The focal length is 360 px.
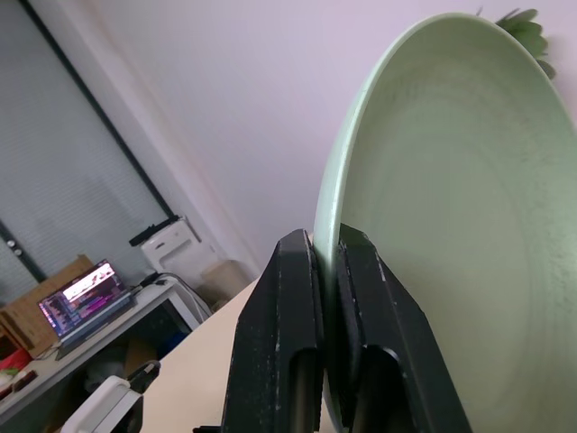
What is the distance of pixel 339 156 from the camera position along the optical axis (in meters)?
0.083

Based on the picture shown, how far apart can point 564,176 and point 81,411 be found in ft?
1.030

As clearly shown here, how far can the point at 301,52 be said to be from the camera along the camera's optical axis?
2.803 ft

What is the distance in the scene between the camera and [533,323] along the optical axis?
0.164 metres

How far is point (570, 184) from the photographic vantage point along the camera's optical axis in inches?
6.87

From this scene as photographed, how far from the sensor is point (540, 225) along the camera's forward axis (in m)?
0.177

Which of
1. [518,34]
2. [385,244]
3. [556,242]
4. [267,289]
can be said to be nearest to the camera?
[267,289]

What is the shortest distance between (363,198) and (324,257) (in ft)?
0.146

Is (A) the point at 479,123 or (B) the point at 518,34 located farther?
(B) the point at 518,34

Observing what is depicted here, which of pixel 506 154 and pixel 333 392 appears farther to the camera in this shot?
pixel 506 154

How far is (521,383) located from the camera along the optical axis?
151mm

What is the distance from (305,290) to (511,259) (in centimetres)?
14.5

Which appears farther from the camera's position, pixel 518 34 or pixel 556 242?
pixel 518 34

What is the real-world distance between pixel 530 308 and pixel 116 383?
0.264 meters

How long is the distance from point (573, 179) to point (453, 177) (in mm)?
75

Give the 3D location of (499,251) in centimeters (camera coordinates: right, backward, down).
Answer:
(10.0, -16.3, 1.7)

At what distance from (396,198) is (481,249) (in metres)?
0.059

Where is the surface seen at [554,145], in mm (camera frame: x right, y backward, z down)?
(132, -172, -34)

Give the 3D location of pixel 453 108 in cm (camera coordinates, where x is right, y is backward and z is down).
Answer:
(7.2, -14.9, -4.5)

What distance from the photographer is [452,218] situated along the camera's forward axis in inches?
5.78

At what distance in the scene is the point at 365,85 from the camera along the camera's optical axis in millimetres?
91

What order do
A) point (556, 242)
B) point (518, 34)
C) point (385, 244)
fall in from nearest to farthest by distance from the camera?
point (385, 244) < point (556, 242) < point (518, 34)

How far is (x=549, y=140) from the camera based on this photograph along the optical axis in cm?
17.1
